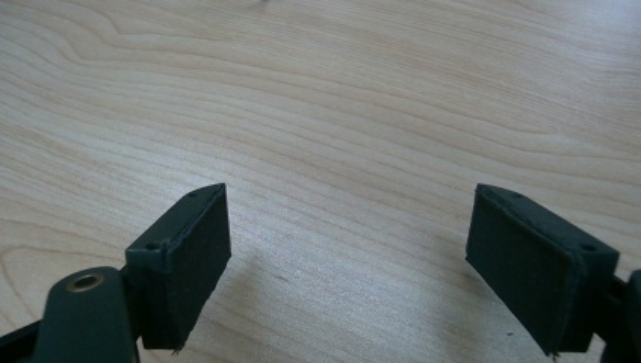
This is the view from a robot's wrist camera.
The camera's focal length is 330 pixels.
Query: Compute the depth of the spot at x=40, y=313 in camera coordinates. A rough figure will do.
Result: 11 centimeters or so.
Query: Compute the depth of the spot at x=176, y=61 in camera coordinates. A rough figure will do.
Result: 17 centimeters or so.
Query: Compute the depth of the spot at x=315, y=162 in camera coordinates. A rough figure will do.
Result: 13 centimeters or so.
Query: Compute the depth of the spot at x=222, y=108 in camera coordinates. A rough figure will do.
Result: 15 centimeters or so.
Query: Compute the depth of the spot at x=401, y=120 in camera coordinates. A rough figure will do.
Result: 14 centimeters or so.
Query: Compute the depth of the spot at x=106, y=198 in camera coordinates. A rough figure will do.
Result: 13 centimeters or so.
